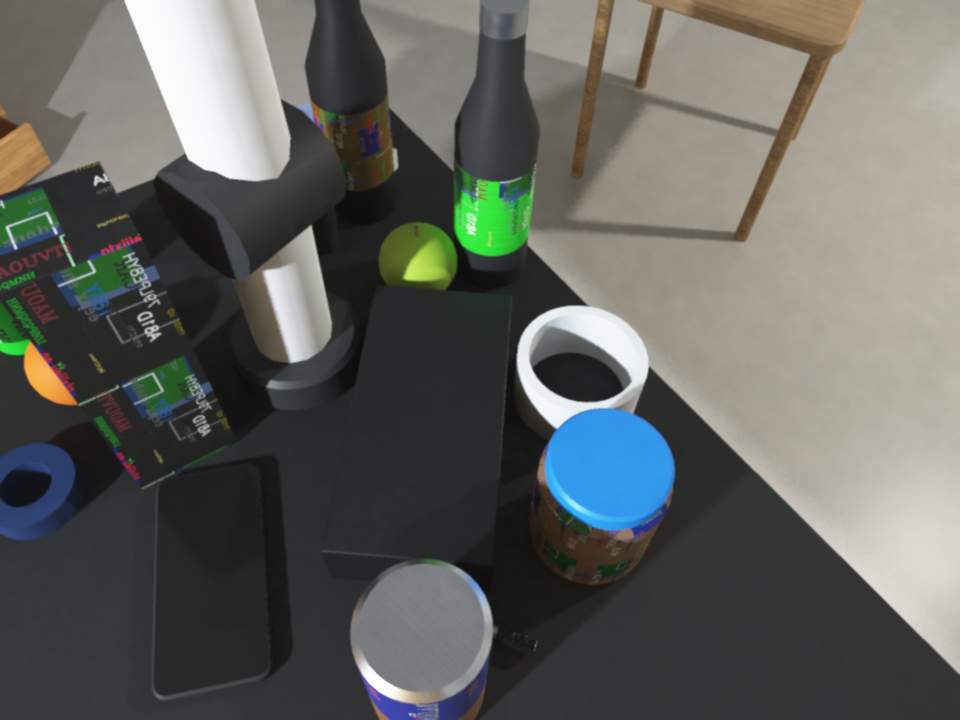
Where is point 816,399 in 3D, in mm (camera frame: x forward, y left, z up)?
(1384, -607, -71)

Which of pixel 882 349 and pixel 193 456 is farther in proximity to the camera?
pixel 882 349

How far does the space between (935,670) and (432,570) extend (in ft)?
1.07

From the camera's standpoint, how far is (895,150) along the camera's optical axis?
5.881ft

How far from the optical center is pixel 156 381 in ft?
1.48

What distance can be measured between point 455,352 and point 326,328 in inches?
3.66

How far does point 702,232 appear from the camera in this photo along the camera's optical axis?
1619mm

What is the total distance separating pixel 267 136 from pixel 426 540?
244 millimetres

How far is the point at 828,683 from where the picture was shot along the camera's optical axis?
0.46 m

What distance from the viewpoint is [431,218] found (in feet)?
2.22

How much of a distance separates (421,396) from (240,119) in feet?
0.69

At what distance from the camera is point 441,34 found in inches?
79.16

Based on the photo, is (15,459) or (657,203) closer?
(15,459)

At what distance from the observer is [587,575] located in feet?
1.55

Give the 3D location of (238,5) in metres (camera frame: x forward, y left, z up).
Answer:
(0.347, 0.109, 0.160)

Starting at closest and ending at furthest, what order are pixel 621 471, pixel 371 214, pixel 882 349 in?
pixel 621 471
pixel 371 214
pixel 882 349

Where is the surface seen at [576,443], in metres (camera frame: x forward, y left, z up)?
(0.437, -0.055, -0.048)

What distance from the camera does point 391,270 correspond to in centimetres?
58.5

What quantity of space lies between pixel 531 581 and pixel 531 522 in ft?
0.12

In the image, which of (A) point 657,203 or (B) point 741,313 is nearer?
(B) point 741,313

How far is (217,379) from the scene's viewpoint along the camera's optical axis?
57.2 centimetres

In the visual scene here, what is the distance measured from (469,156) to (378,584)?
298mm

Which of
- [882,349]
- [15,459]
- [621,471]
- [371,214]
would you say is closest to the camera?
[621,471]
